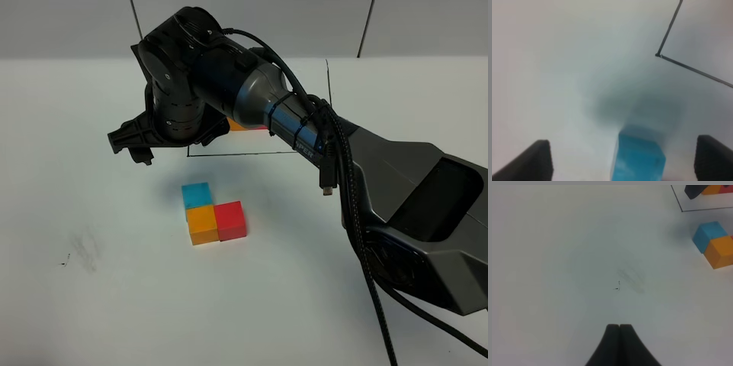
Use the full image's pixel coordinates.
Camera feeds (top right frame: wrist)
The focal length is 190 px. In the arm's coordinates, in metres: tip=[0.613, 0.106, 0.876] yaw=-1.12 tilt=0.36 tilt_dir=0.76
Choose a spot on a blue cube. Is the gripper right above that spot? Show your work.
Blue cube: at (640, 158)
Where the gripper would land: (624, 119)
Offset right in the image ≈ 0.015 m
Offset up in the image ≈ -0.026 m
Image right, in the arm's axes = (cos(yaw), sin(yaw)) = (cos(-1.12), sin(-1.12)) = (0.436, -0.900)
Image up, in the arm's axes = (-sin(yaw), cos(yaw)) = (0.900, 0.436)
Move = offset right · image right + offset up · image up = 0.015 · (0.436, -0.900) + (-0.026) · (0.900, 0.436) = (-0.017, -0.025) m
Target = tip + move = (0.613, 0.106) + (-0.017, -0.025) = (0.596, 0.081) m
Distance to move = √((-0.017)² + (-0.025)²) = 0.030 m
Lined up (within 0.02 m)? 0.030 ≥ 0.02, so no
